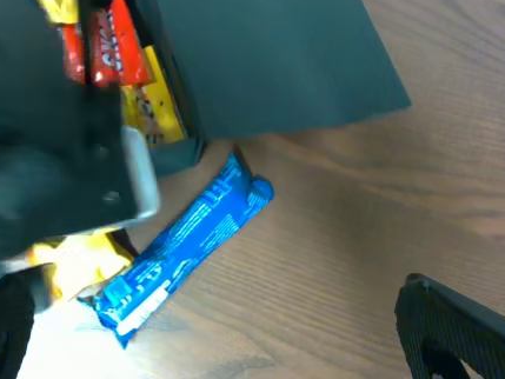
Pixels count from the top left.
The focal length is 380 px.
Q1. If the gripper pulled the red packet at (131, 57) sideways toward itself, which way would the red packet at (131, 57) slide, left or right, from the camera's view?
A1. Right

Q2. If the image were rotated 90 degrees counterclockwise, would the red packet at (131, 57) be below or above the blue packet at (234, 197)?
A2. Below

Q3. Cropping in from just one edge, from which edge, bottom or top, would the red packet at (131, 57) survive longer than the blue packet at (234, 197)?
A3. Bottom

